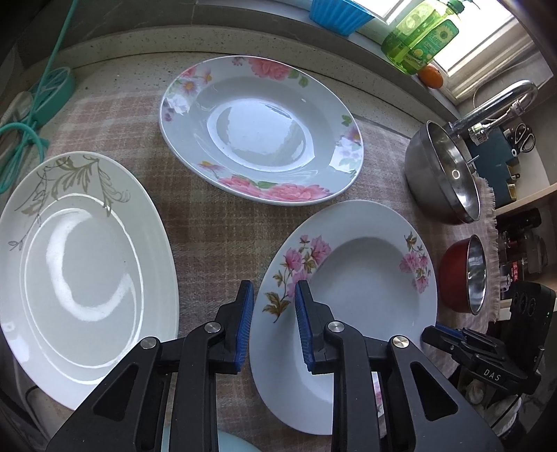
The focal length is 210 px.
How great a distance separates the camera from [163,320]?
99mm

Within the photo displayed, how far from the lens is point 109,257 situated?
11.4 cm

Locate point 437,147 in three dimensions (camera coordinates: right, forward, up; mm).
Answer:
(227, 219, 116)

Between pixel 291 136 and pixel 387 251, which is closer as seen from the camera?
pixel 387 251

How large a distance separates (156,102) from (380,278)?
26.6 cm

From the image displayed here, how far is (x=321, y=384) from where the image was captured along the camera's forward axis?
127 millimetres

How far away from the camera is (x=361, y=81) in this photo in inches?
12.24

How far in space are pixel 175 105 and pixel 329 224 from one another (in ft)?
0.484

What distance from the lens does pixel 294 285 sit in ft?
0.427

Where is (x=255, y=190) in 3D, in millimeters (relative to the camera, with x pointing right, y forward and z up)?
(-12, 130, 25)

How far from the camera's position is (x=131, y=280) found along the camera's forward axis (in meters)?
0.117

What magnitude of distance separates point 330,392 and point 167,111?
0.244 metres

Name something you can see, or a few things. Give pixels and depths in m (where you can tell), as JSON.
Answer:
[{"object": "pink-flowered deep plate", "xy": [362, 275], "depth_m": 0.167}, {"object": "red-sided steel bowl", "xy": [467, 275]}]

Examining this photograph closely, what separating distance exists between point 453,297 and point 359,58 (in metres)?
0.405

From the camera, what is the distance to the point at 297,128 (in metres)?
0.197

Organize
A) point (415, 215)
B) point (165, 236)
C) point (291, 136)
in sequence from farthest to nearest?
point (415, 215), point (291, 136), point (165, 236)

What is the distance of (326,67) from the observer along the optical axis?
0.283 m

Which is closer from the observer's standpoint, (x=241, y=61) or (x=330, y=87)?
(x=241, y=61)
